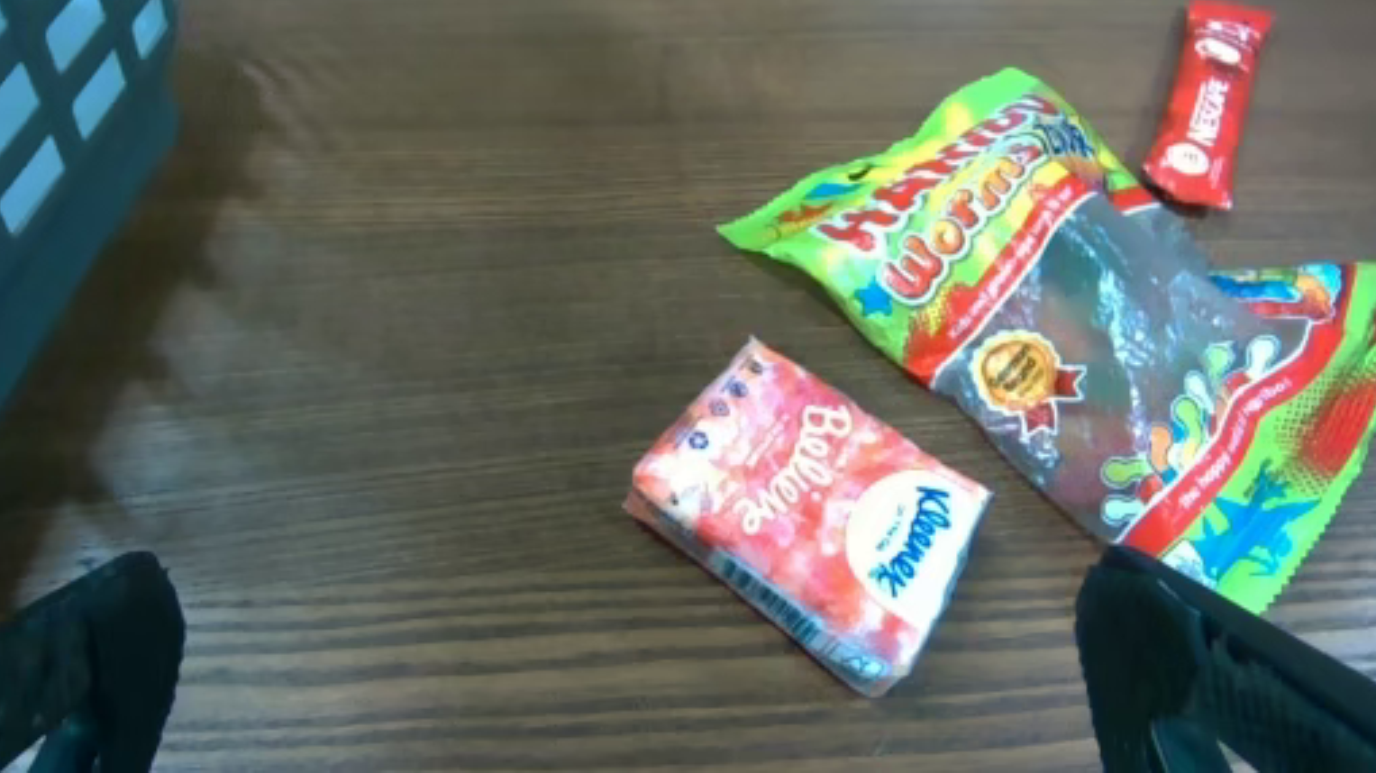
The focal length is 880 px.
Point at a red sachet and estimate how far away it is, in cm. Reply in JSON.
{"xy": [1188, 166], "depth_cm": 32.1}
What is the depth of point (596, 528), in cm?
22.6
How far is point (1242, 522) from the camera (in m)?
0.216
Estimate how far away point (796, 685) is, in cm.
20.5
